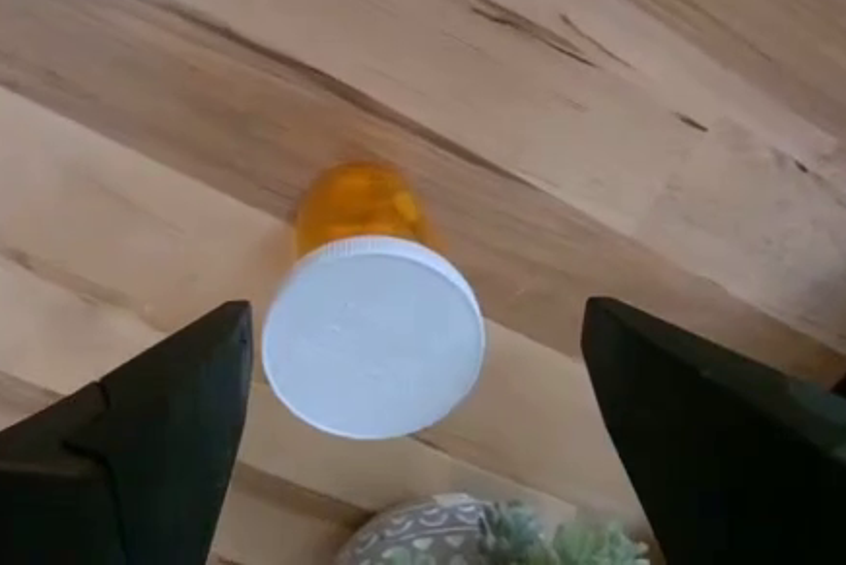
The white cap — depth, in centimeters? Round it. Answer in a sentence. Answer: I'd estimate 13 cm.
What would it take, sideways and vertically, for the arm to point at the white cap, in centimeters? Round it. Answer in a sentence. Answer: Shift it 1 cm to the left and 1 cm down.
